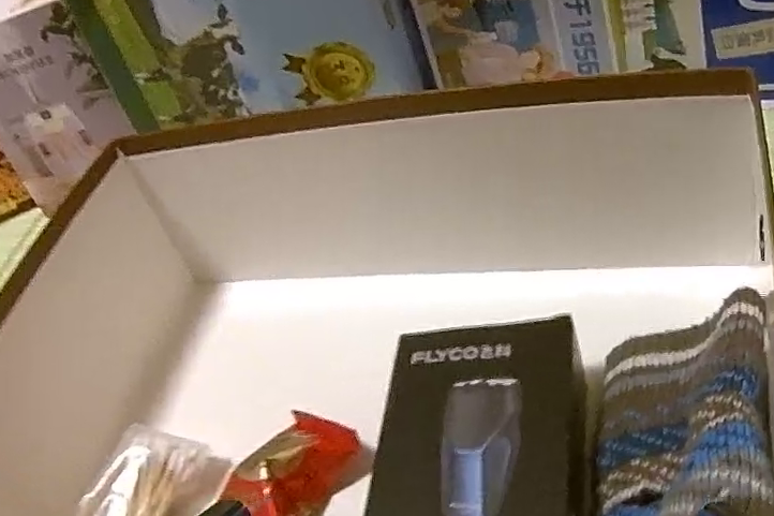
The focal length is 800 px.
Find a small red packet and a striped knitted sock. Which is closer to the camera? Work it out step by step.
Small red packet: pixel (287, 481), depth ~ 34.8 cm
Striped knitted sock: pixel (650, 438), depth ~ 30.7 cm
Comparison: 30.7 < 34.8
Closer to the camera: striped knitted sock
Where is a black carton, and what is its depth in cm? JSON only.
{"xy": [477, 496], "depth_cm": 29.4}
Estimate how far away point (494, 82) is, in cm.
52.8
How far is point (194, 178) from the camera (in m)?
0.425
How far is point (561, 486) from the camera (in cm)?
28.8
